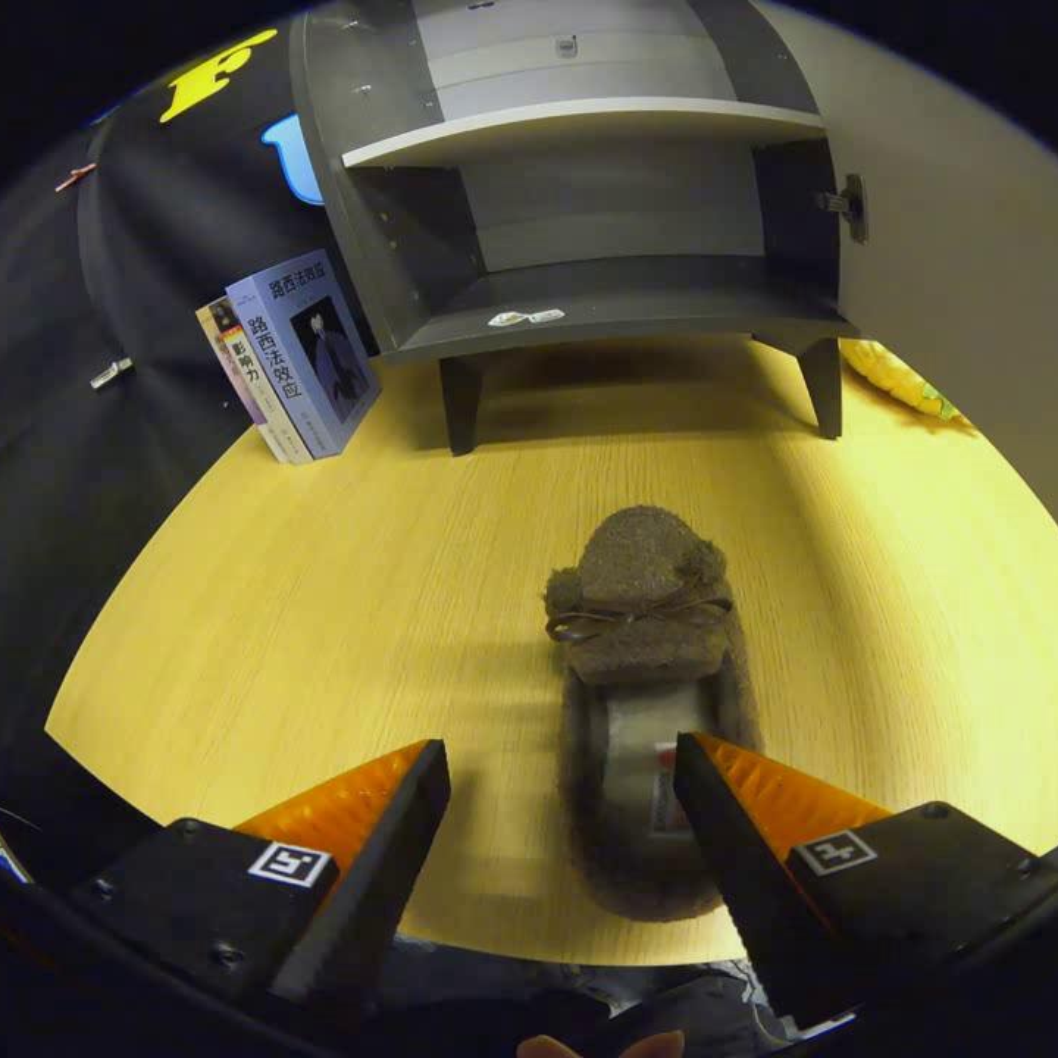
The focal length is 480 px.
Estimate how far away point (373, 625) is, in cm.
29.4
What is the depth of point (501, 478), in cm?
38.8
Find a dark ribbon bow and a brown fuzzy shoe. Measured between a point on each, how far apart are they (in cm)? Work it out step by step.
Dark ribbon bow: at (578, 626), depth: about 19.5 cm
Brown fuzzy shoe: at (642, 619), depth: about 19.2 cm
Difference across the image: about 2.6 cm
Depth difference = 19.5 - 19.2 = 0.3 cm
Straight-line distance = sqrt(difference across the image^2 + depth difference^2) = sqrt(2.6^2 + 0.3^2) = 2.6 cm
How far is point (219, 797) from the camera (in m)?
0.20
